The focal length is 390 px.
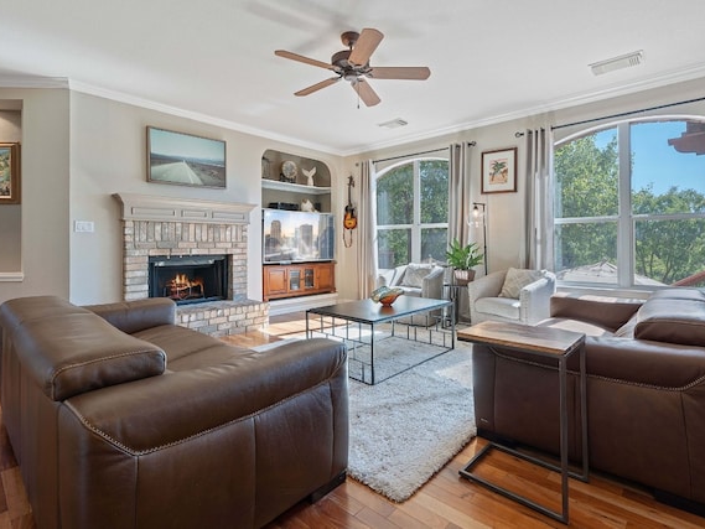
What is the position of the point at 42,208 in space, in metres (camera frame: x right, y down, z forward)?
(-3.06, -0.55, 3.90)

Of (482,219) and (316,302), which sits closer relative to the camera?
(482,219)

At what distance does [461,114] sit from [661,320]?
12.7ft

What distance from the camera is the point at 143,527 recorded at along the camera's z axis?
1025 millimetres

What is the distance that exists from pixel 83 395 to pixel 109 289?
12.3 feet

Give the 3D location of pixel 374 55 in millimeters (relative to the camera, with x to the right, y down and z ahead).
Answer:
(196, -1812, 3348)

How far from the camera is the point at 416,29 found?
292cm

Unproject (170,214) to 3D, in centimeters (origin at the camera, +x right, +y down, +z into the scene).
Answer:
(-211, -58, 455)

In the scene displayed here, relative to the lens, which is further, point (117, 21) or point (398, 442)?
point (117, 21)

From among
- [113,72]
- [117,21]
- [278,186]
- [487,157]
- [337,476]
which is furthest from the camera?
[278,186]

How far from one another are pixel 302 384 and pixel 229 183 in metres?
4.33

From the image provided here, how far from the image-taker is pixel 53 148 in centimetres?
390

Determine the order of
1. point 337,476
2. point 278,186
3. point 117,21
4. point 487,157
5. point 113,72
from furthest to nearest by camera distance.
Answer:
point 278,186 > point 487,157 > point 113,72 > point 117,21 > point 337,476

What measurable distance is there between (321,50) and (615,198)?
3.46 meters

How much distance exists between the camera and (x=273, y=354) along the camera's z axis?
4.74 feet

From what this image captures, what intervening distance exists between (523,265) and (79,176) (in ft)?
16.3

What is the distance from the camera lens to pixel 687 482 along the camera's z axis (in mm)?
1482

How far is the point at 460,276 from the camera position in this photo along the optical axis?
4808 millimetres

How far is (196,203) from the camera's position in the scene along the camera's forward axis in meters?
4.73

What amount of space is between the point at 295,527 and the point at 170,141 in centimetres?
445

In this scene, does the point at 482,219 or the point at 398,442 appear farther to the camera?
the point at 482,219

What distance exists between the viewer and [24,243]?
3861 mm

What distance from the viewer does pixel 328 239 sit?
662 centimetres
